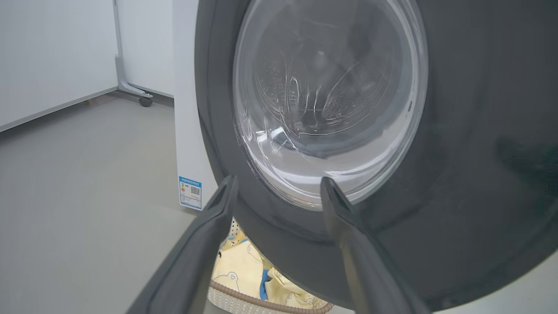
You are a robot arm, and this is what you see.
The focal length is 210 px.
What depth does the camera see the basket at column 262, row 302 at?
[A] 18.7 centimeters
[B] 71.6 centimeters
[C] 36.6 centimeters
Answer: C
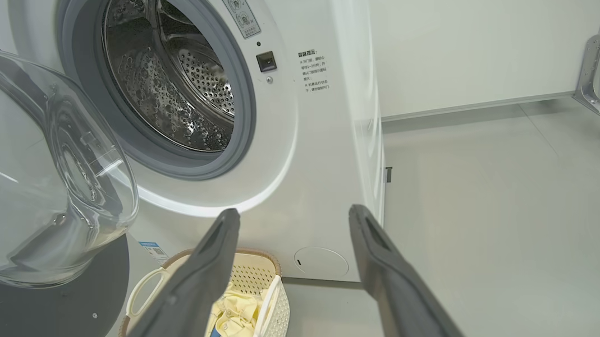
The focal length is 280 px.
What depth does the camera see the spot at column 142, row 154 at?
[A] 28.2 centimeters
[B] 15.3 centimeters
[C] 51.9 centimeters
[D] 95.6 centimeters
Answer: C
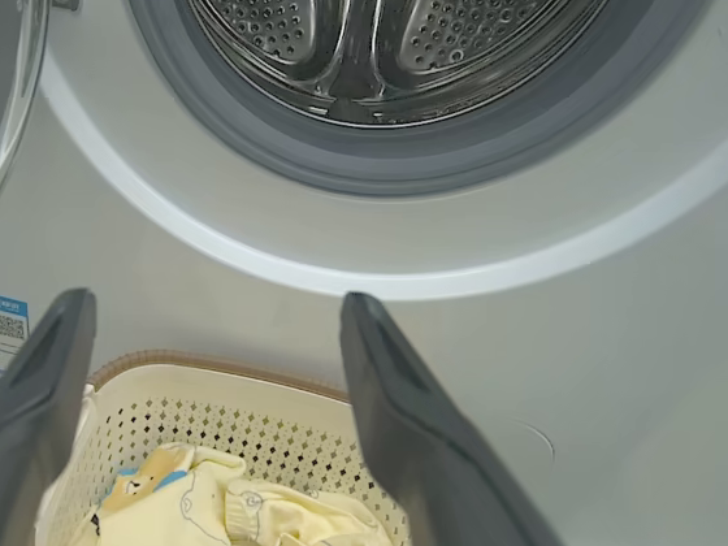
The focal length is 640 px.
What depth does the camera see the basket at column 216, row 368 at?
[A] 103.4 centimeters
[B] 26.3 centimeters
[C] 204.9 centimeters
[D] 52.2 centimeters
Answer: D
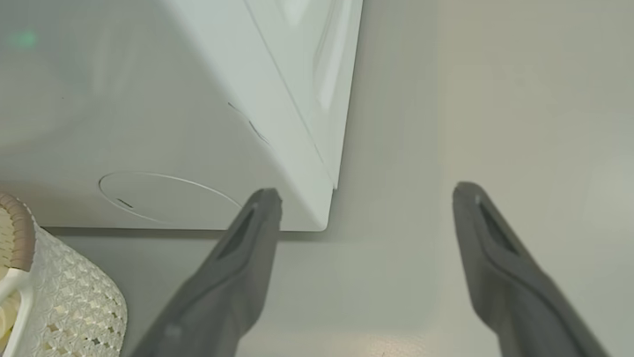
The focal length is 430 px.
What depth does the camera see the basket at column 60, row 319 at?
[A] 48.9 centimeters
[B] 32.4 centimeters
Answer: B
